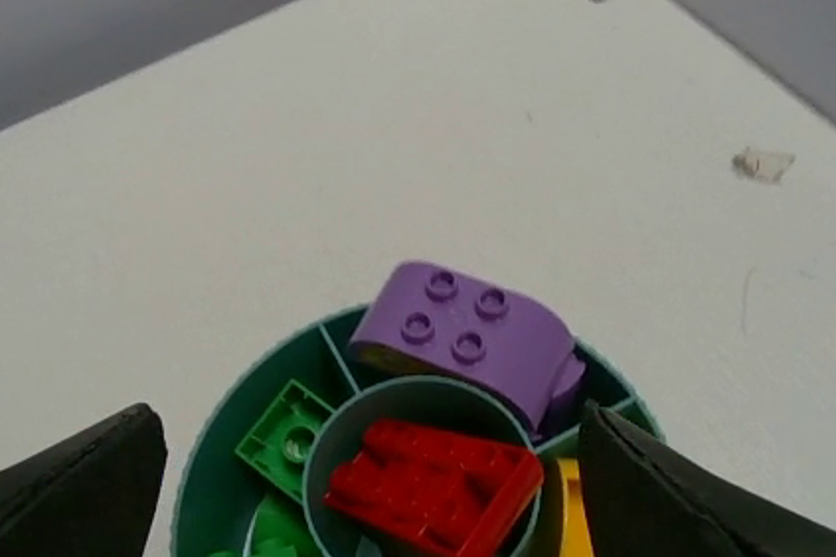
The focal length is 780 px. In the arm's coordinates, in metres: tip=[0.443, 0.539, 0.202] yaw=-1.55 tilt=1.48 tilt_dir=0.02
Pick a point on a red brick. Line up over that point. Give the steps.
Red brick: pixel (431, 490)
Where the gripper would land: (390, 523)
Gap right in the picture ≈ 0.011 m
Gap up in the picture ≈ 0.007 m
Picture right, in the arm's axes = (cos(yaw), sin(yaw)) = (cos(-1.55), sin(-1.55)) = (0.021, -1.000)
Picture up, in the arm's axes = (-sin(yaw), cos(yaw)) = (1.000, 0.021)
Move = gap right × picture right + gap up × picture up = 0.011 × (0.021, -1.000) + 0.007 × (1.000, 0.021) = (0.007, -0.011) m
Goal = tip + move = (0.443, 0.539) + (0.007, -0.011) = (0.450, 0.528) m
Distance to move = √(0.007² + (-0.011)²) = 0.013 m
Lined up to begin with (within 0.02 m)? 0.013 < 0.02, so yes
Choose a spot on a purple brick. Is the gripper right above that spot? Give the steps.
Purple brick: pixel (471, 338)
Where the gripper would land: (390, 523)
Gap right in the picture ≈ 0.023 m
Gap up in the picture ≈ 0.053 m
Picture right, in the arm's axes = (cos(yaw), sin(yaw)) = (cos(-1.55), sin(-1.55)) = (0.021, -1.000)
Picture up, in the arm's axes = (-sin(yaw), cos(yaw)) = (1.000, 0.021)
Move = gap right × picture right + gap up × picture up = 0.023 × (0.021, -1.000) + 0.053 × (1.000, 0.021) = (0.053, -0.022) m
Goal = tip + move = (0.443, 0.539) + (0.053, -0.022) = (0.496, 0.517) m
Distance to move = √(0.053² + (-0.022)²) = 0.057 m
Lined up (within 0.02 m)? 0.057 ≥ 0.02, so no
